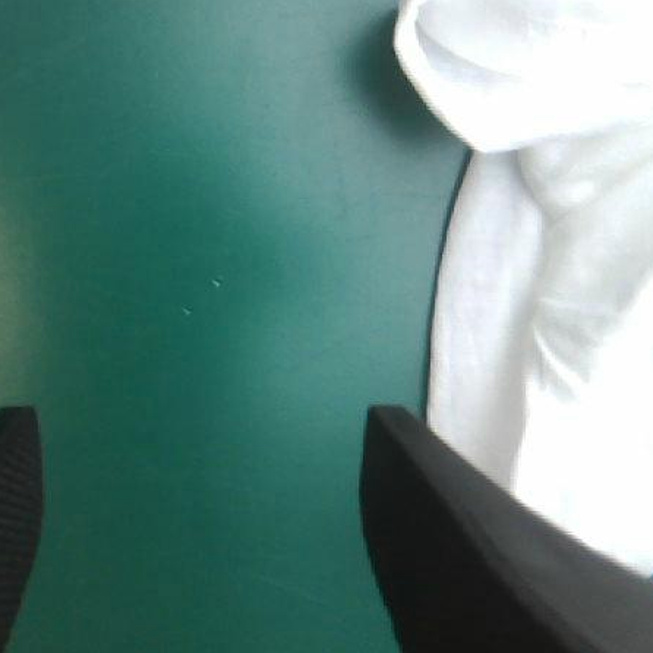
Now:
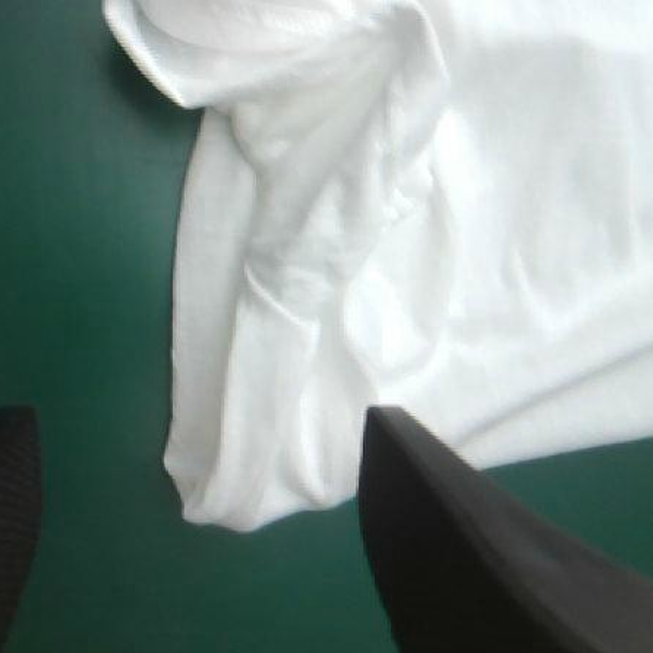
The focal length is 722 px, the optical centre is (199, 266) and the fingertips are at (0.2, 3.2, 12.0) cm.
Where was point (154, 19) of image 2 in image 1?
[439, 38]
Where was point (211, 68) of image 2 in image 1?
[509, 100]
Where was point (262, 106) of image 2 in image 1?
[567, 142]
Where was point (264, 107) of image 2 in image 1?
[569, 143]
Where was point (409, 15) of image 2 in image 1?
out of view
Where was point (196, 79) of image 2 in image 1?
[492, 115]
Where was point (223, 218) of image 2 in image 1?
[500, 267]
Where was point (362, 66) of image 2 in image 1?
out of view
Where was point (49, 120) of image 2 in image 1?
[296, 148]
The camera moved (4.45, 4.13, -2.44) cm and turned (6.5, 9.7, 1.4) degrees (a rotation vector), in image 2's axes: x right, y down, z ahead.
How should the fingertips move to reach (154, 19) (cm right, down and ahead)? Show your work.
In image 1: (439, 38)
Lens distortion: small
With the camera's turn undone = (439, 38) rotated by (-6.5, -9.7, -1.4) degrees = (300, 129)
Disparity in x = 300 - 154 = 146 px
Pixels from centre = 300 - 199 = 101 px
Depth = (focal length · move right - pixels from centre · move ahead) / disparity = (722 · 4.45 - 101 · (-2.44)) / 146 = (3212.9 - (-246.44)) / 146 = 3459.34 / 146 = 23.7 cm
Right of the camera = (x - centre x) · depth / focal length = (154 - 199) · 23.7 / 722 = -1.5 cm
Down from the camera = (y - centre y) · depth / focal length = (19 - 266) · 23.7 / 722 = -8.1 cm
From the fingertips = (right, down, depth) - fingertips = (-1.5, -8.1, 23.7) - (0.2, 3.2, 12.0) = (-1.7, -11.3, 11.7) cm
If I closed now, would that point be between the fingertips? no
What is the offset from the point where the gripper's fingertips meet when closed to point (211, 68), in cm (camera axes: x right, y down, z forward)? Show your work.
In image 1: (509, 100)
Lens distortion: small
With the camera's turn undone = (509, 100) rotated by (-6.5, -9.7, -1.4) degrees = (366, 186)
Disparity in x = 366 - 211 = 155 px
Pixels from centre = 366 - 199 = 167 px
Depth = (focal length · move right - pixels from centre · move ahead) / disparity = (722 · 4.45 - 167 · (-2.44)) / 155 = (3212.9 - (-407.48)) / 155 = 3620.38 / 155 = 23.4 cm
Right of the camera = (x - centre x) · depth / focal length = (211 - 199) · 23.4 / 722 = 0.4 cm
Down from the camera = (y - centre y) · depth / focal length = (68 - 266) · 23.4 / 722 = -6.4 cm
From the fingertips = (right, down, depth) - fingertips = (0.4, -6.4, 23.4) - (0.2, 3.2, 12.0) = (0.2, -9.6, 11.4) cm
If I closed now, would that point be between the fingertips? no
